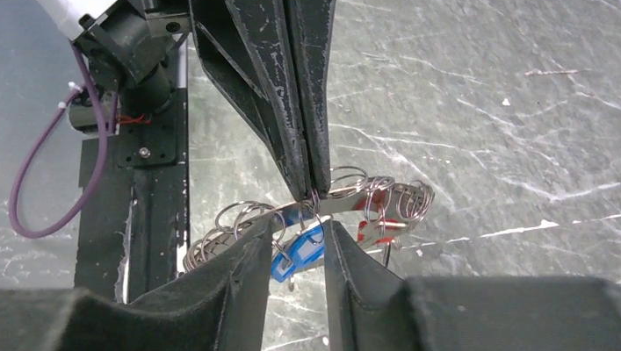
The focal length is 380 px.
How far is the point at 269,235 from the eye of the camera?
0.452 ft

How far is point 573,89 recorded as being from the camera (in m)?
0.543

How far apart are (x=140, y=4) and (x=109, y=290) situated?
296mm

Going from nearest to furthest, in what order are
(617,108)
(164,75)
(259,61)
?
1. (259,61)
2. (164,75)
3. (617,108)

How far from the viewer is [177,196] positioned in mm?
450

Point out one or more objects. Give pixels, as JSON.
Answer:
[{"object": "blue-tagged key", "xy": [299, 255]}, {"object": "keyring", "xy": [340, 198]}]

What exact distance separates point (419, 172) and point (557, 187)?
0.574 ft

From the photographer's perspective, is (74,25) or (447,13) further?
(447,13)

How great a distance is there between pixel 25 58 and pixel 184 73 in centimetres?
22.3

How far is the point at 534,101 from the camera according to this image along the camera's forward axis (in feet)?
1.741

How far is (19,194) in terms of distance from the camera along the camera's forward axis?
443 millimetres

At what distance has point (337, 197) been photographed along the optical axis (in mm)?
169

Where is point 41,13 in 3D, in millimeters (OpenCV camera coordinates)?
(-401, -242, 569)

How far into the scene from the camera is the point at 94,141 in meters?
0.473

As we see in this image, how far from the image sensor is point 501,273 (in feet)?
1.387

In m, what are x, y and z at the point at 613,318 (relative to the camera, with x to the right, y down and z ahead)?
(0.026, 0.012, 0.032)

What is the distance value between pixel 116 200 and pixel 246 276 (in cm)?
40.9

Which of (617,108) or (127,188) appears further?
(617,108)
